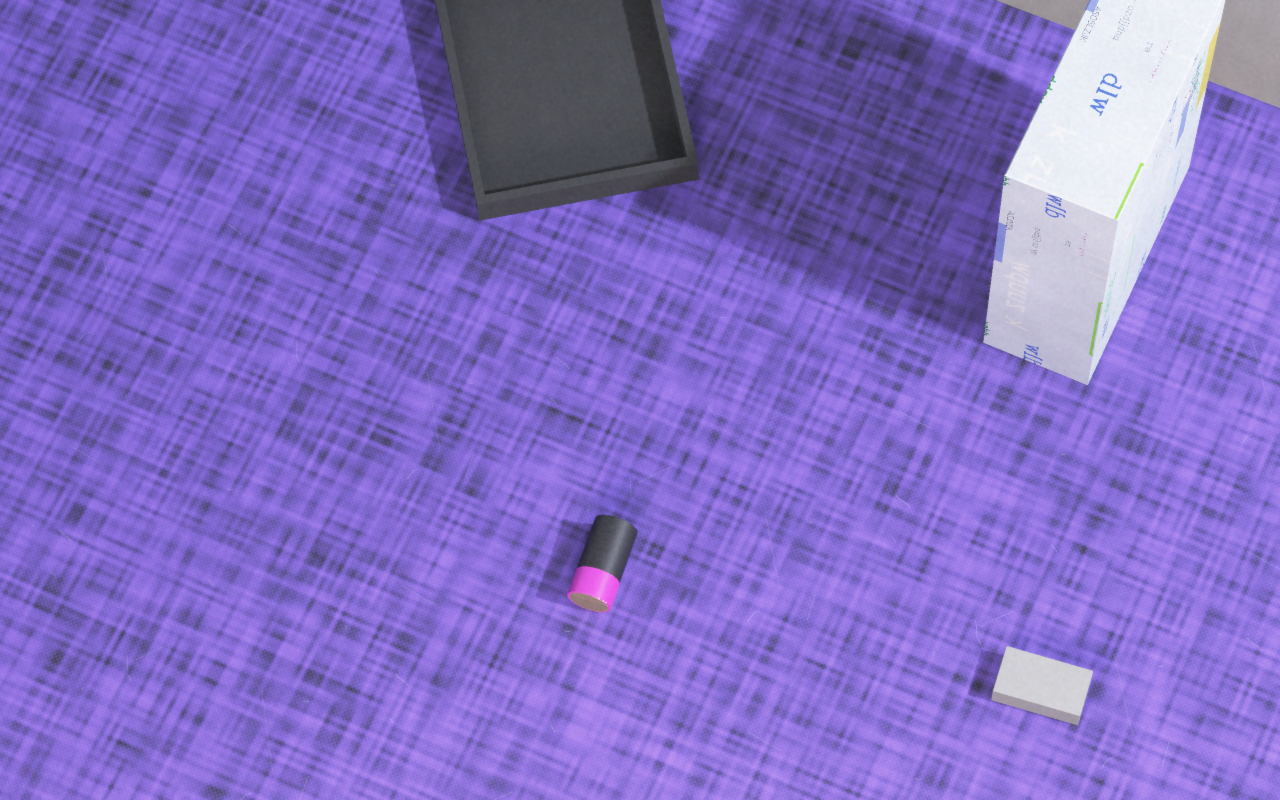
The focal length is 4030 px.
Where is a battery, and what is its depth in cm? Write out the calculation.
Location: (602, 563)
Edges: (586, 608), (618, 518)
Span in pixels = sqrt((618 - 586)^2 + (608 - 518)^2) = 96 px
Real span ≈ 5.4 cm
Depth = focal length * real span / span in pixels = 4030 * 5.4 / 96 = 226.7 cm
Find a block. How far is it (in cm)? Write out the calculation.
Location: (1042, 685)
Edges: (998, 672), (1085, 698)
Span in pixels = sqrt((1085 - 998)^2 + (698 - 672)^2) = 91 px
Real span ≈ 5.1 cm
Depth = focal length * real span / span in pixels = 4030 * 5.1 / 91 = 225.9 cm
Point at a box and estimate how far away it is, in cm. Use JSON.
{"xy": [1097, 178], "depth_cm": 216.8}
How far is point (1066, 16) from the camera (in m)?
2.679
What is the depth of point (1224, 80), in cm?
266.2
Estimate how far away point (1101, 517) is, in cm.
232.1
